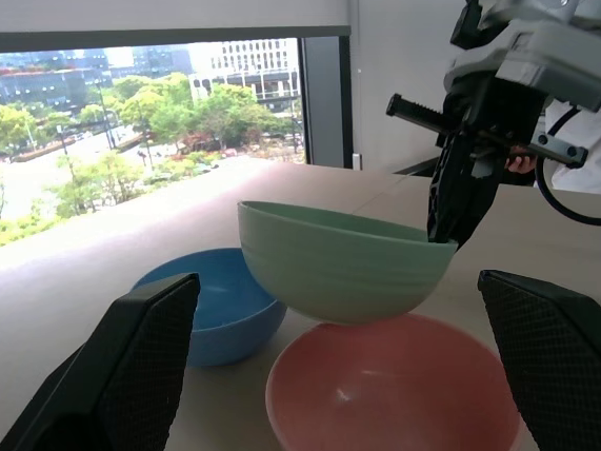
the blue bowl at (237,331) distance from viewpoint: 290 mm
width of the green bowl at (345,269) in scene: 112 mm
the pink bowl at (394,410) or the green bowl at (345,269) in front: The green bowl
